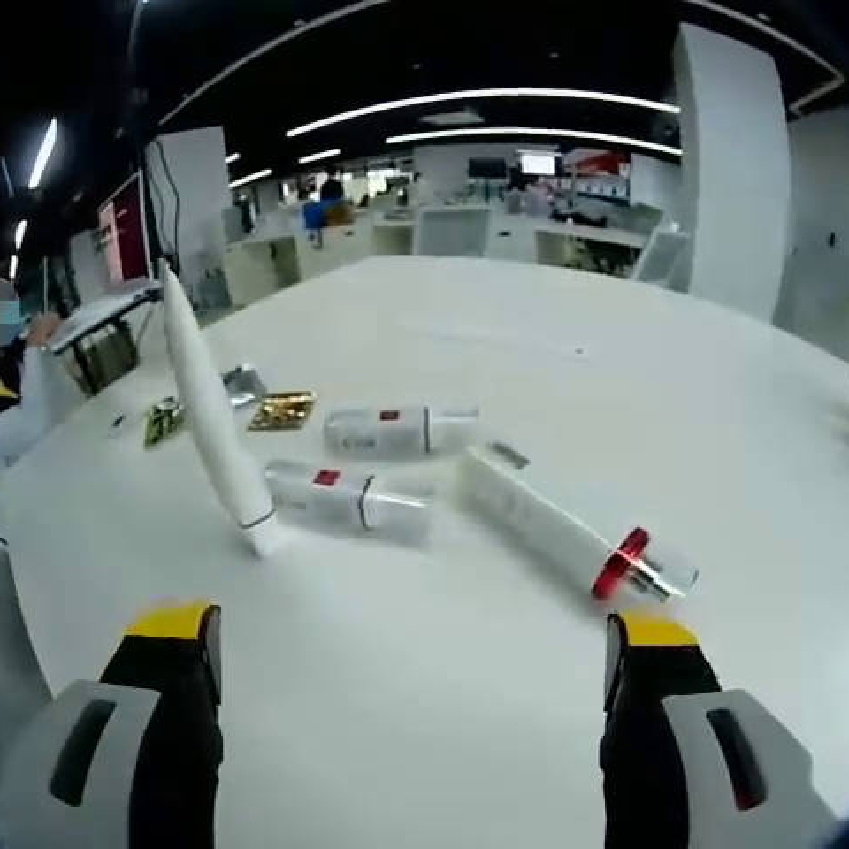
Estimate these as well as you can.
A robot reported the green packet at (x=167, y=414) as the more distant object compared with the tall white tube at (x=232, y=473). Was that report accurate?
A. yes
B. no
A
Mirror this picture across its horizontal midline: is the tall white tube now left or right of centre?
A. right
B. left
B
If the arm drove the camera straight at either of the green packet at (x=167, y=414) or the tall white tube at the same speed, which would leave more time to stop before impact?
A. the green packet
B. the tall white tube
A
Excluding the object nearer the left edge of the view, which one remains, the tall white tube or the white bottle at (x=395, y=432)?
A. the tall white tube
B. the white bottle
B
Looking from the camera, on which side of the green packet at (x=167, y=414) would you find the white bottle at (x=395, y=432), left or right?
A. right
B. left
A
